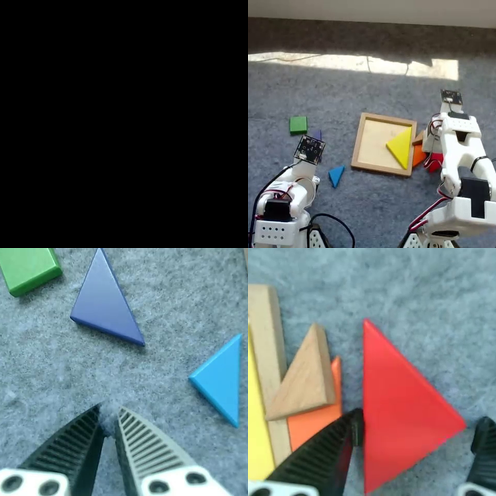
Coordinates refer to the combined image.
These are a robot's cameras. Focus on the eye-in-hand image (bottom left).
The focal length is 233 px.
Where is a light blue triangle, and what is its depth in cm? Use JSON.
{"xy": [221, 380], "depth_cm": 11.7}
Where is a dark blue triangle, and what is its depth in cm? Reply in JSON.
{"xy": [105, 303], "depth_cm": 13.1}
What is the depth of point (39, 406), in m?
0.141
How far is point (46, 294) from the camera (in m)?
0.148
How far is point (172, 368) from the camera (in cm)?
13.0
